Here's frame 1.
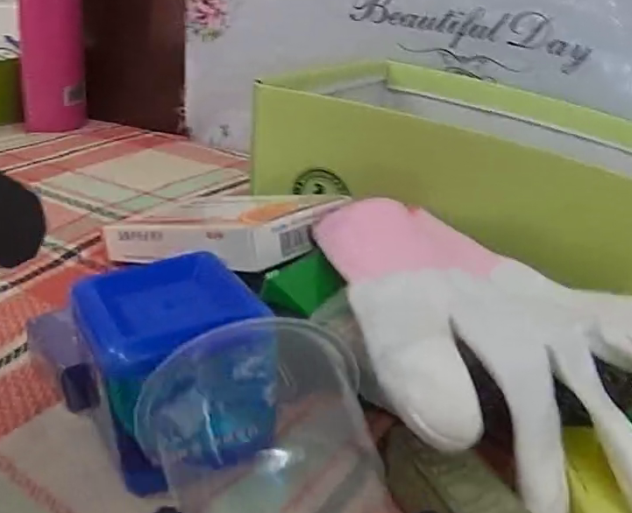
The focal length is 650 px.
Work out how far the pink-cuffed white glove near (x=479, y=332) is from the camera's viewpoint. About 203 millimetres
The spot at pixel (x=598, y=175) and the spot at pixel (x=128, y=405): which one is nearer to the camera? The spot at pixel (x=128, y=405)
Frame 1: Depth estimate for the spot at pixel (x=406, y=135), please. About 300 millimetres
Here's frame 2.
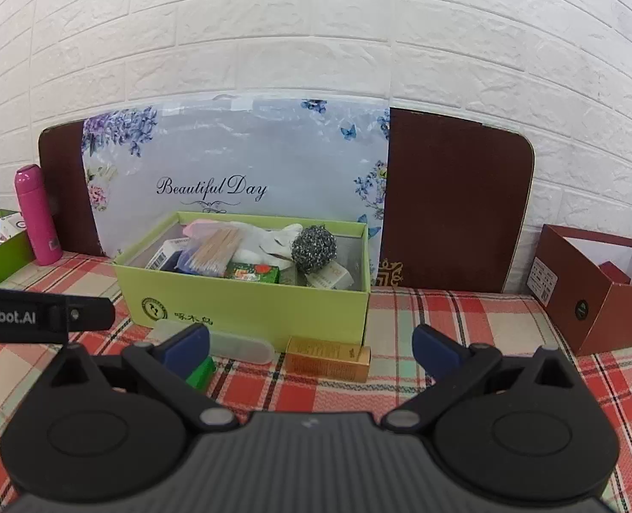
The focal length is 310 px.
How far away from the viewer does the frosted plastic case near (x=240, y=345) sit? About 309 millimetres
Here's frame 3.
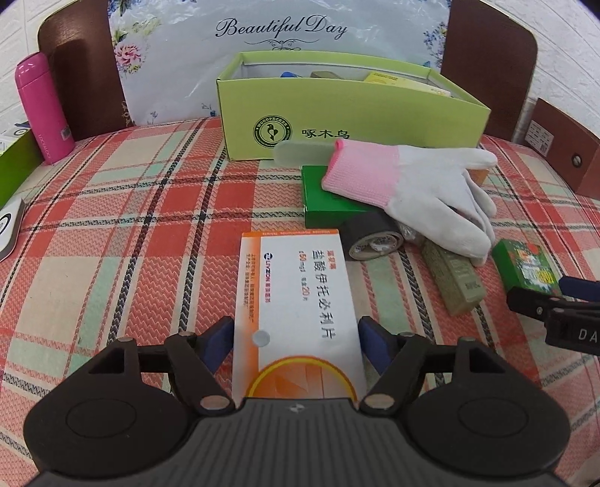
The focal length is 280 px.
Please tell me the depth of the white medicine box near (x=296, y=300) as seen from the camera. About 141 millimetres
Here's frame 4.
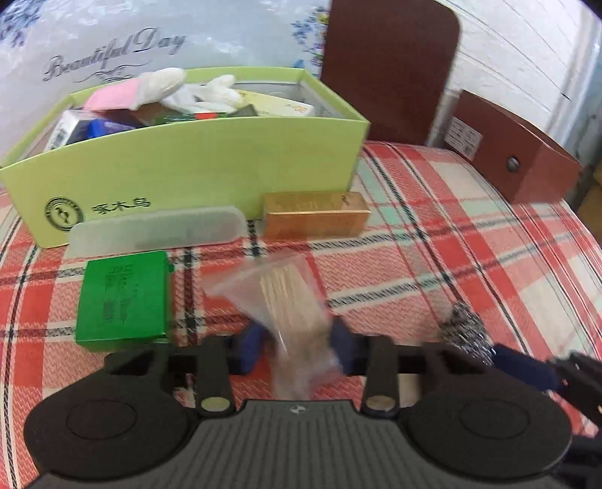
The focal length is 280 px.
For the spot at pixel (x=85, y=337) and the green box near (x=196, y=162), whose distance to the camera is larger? The green box near (x=196, y=162)
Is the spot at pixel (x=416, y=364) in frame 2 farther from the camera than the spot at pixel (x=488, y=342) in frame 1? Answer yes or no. Yes
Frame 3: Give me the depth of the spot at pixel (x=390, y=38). About 285 millimetres
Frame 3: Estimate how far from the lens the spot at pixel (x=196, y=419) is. About 56 millimetres
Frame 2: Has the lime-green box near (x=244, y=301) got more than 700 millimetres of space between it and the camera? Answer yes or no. No
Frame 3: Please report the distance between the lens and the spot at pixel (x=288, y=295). About 143 millimetres
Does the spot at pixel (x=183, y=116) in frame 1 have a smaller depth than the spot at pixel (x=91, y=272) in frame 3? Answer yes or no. No
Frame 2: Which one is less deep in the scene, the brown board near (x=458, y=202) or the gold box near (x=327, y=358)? The gold box
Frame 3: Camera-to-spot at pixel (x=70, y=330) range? About 145 millimetres
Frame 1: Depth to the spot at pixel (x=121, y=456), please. About 189 millimetres
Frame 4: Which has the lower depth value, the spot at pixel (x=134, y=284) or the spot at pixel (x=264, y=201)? The spot at pixel (x=134, y=284)
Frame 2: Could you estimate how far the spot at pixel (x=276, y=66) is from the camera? About 359 millimetres
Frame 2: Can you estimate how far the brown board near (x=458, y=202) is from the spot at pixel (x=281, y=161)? About 239 millimetres
